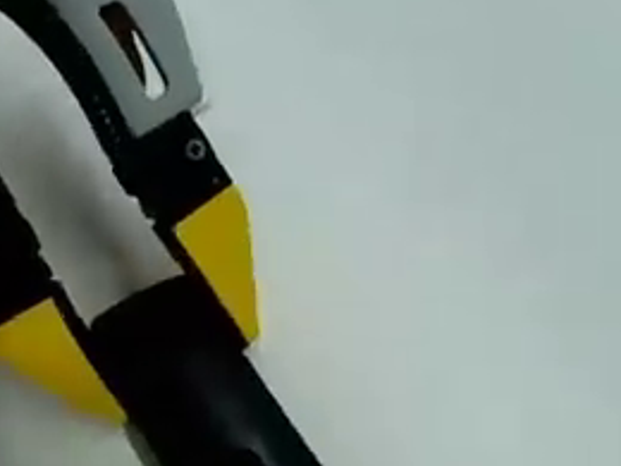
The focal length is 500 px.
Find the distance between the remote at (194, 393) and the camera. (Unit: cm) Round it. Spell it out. Thirteen centimetres
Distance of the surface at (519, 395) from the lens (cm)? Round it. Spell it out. Sixteen centimetres
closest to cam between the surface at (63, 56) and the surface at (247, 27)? The surface at (63, 56)
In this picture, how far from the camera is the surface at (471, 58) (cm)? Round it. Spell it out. Twenty-four centimetres
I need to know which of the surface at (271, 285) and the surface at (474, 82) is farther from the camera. The surface at (474, 82)
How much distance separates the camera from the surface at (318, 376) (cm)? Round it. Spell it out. Fifteen centimetres
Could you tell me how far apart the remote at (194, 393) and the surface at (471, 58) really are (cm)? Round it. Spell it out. Twenty centimetres
